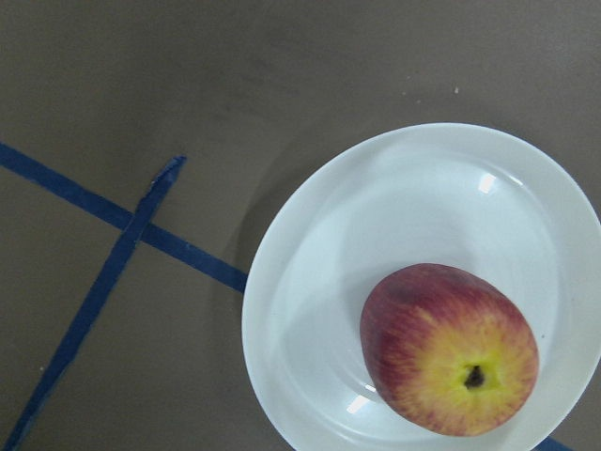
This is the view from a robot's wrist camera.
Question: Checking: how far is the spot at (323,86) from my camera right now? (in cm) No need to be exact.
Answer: Around 20 cm

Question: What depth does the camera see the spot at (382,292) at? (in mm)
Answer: Around 198 mm

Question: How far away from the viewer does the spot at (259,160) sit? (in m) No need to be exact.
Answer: Around 0.21 m

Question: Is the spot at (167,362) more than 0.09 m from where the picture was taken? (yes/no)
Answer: Yes

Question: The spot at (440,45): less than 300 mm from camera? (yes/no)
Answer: Yes

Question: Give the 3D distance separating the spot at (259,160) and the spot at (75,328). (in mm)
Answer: Around 120 mm

